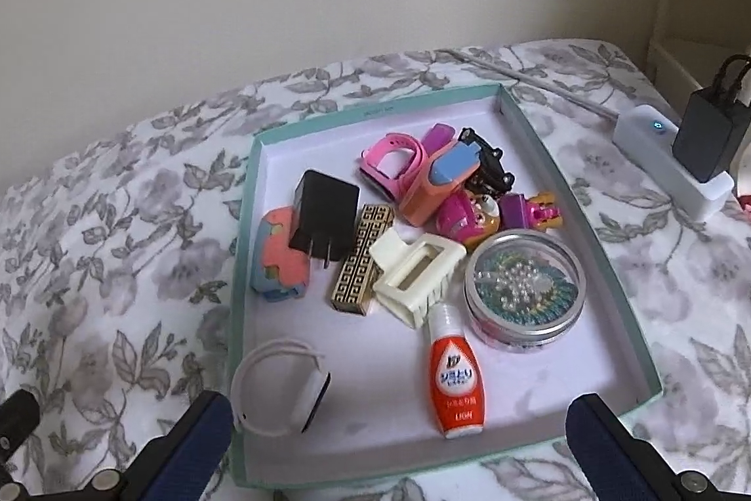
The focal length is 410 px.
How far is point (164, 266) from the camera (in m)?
0.303
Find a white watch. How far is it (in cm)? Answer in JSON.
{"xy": [278, 391], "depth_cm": 19.8}
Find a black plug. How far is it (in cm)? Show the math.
Pixel: (323, 209)
Edge pixels: (295, 216), (356, 223)
Size in the image = √((356 − 295)² + (223 − 216)²) = 61 px
Real size ≈ 4.1 cm
Depth = focal length × real size ÷ size in the image = 410 × 4.1 ÷ 61 = 27.6 cm
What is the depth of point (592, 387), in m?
0.202
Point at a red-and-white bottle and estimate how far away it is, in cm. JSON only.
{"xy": [454, 385], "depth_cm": 19.6}
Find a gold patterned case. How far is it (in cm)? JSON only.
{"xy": [363, 257], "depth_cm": 25.3}
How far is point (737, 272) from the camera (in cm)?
22.1
